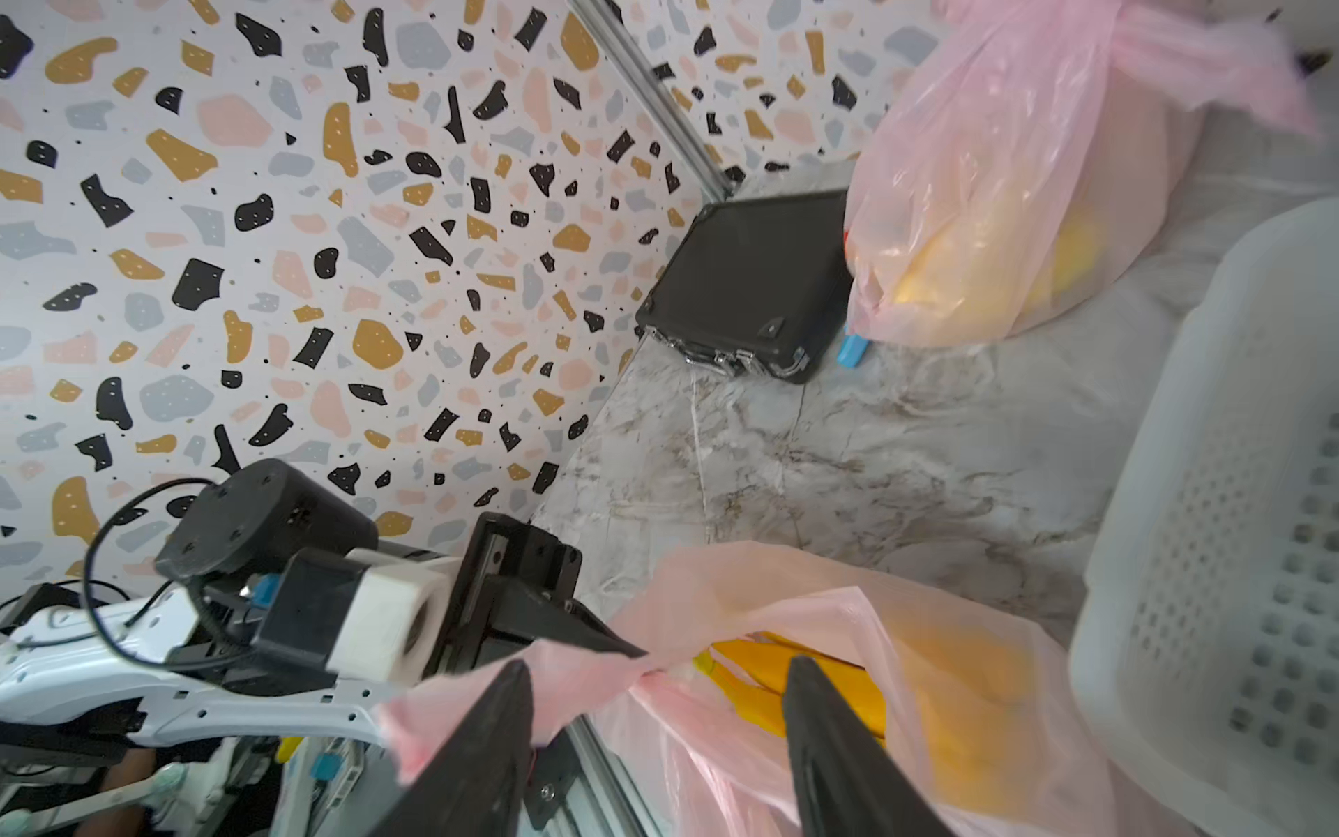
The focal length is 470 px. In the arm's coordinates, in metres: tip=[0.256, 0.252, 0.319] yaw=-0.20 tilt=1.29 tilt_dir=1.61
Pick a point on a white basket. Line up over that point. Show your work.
White basket: at (1206, 640)
Where the gripper would land: (999, 811)
Offset right in the picture: about 0.124 m
Offset up in the picture: about 0.060 m
Picture right, in the arm's axes = (cos(yaw), sin(yaw)) = (cos(-0.20), sin(-0.20)) = (0.980, -0.199)
Picture up, in the arm's axes = (-sin(yaw), cos(yaw)) = (0.199, 0.980)
Move = offset right * picture right + offset up * picture up = 0.124 * (0.980, -0.199) + 0.060 * (0.199, 0.980) = (0.133, 0.034) m
Target = tip + move = (0.256, 0.252) + (0.133, 0.034) = (0.389, 0.286) m
Distance to move = sqrt(0.133^2 + 0.034^2) = 0.137 m
Lined up before the move (within 0.02 m)? 0.137 >= 0.02, so no
